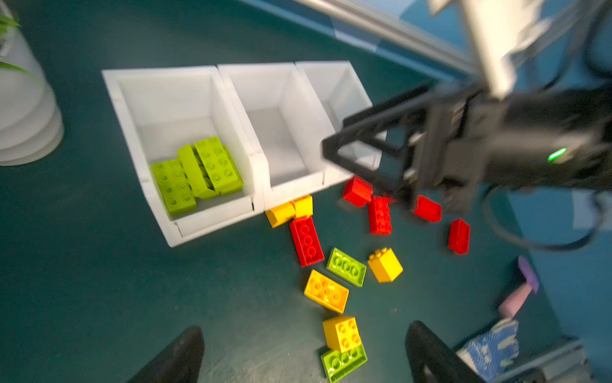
(1) Cutting away the image from the top down, is the square yellow-orange brick at (302, 204) gone before the lime green brick at (349, 269)?
Solution: yes
(2) If objects were handed over in order from the top of the image to the bottom, which of the lime green brick at (349, 269) or the square yellow-orange brick at (302, 204) would be handed over first?
Solution: the square yellow-orange brick
